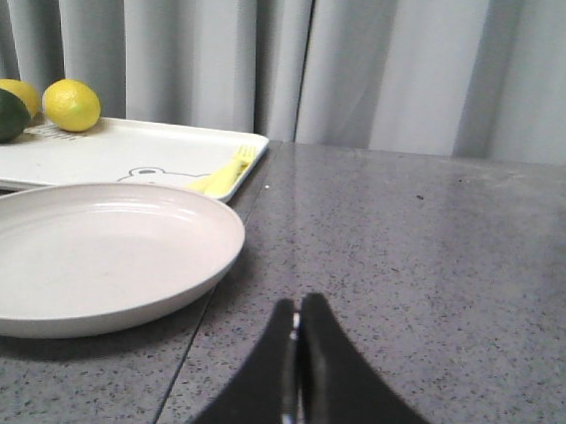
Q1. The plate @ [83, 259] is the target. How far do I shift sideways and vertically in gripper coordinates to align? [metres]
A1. Left 0.151 metres, then down 0.088 metres.

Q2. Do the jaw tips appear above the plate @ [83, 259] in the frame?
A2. No.

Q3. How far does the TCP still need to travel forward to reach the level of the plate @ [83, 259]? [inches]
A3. 8.1 inches.

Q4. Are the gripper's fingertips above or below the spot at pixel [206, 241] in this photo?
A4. Below.

